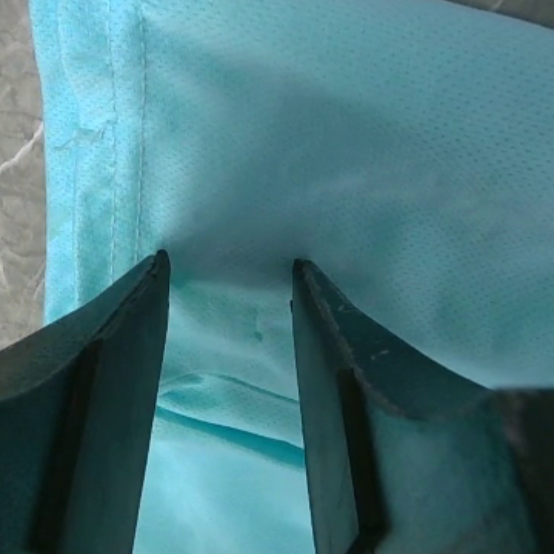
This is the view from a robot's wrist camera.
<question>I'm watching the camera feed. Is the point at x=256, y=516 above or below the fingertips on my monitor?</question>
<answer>In the image, the point at x=256, y=516 is below the fingertips.</answer>
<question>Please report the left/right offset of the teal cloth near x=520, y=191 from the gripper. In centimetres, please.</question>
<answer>It's 6.4 cm to the right.</answer>
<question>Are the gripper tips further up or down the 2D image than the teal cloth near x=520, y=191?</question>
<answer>The gripper tips are further down in the 2D image.</answer>
